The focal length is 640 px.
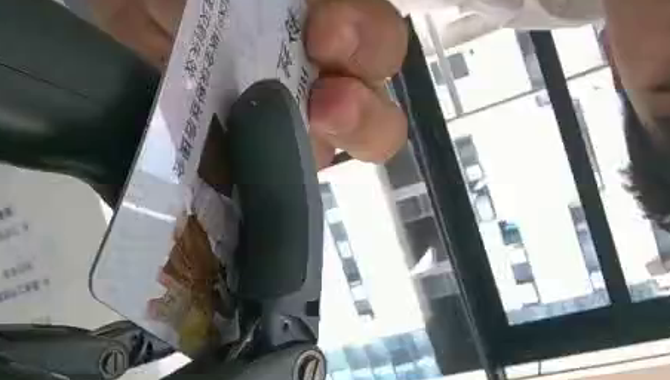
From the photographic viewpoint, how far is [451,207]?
3099 mm

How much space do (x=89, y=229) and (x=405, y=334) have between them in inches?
67.12

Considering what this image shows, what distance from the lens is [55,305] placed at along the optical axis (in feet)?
9.282

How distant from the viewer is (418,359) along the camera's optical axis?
3396 millimetres

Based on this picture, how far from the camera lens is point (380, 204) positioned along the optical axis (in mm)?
3405

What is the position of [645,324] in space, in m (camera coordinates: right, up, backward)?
(1.333, -0.587, -2.885)

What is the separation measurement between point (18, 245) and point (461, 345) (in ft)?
7.330

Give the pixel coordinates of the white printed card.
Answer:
(206, 113)

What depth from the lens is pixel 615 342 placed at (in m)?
2.927

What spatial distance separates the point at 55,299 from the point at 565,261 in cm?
233.3

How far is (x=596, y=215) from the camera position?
2917mm

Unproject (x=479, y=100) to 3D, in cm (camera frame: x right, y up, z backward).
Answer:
(65.4, 40.8, -308.3)

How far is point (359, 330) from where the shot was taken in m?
3.499

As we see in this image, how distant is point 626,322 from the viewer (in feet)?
9.551

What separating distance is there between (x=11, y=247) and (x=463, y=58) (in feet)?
7.531
